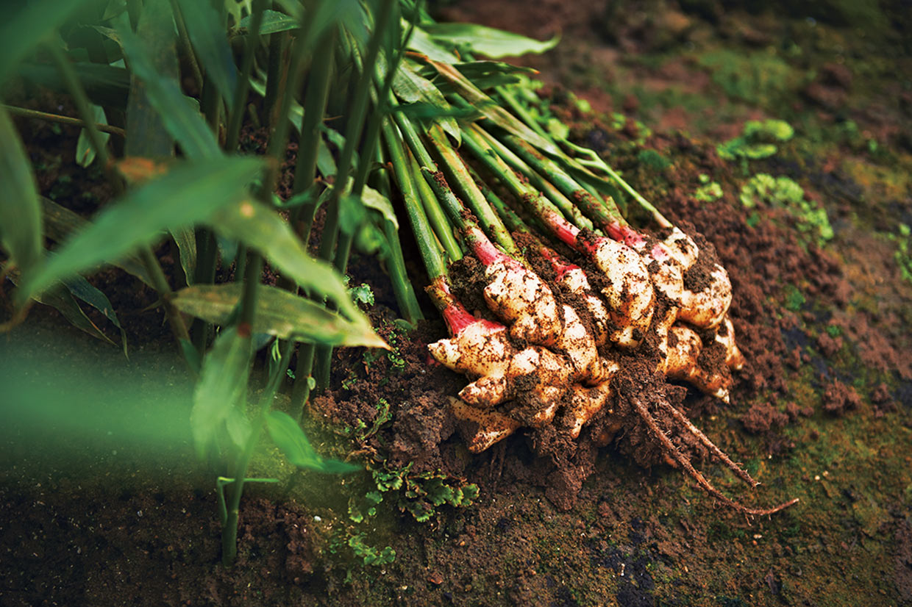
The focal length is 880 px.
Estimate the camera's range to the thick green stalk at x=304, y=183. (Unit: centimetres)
63.5 cm

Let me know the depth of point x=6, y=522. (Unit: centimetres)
74.1 cm

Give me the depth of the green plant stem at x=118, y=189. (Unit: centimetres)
59.6 cm

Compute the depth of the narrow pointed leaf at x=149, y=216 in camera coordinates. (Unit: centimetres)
47.3 cm

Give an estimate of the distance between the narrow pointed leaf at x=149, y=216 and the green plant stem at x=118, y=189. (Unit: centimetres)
14.2 cm

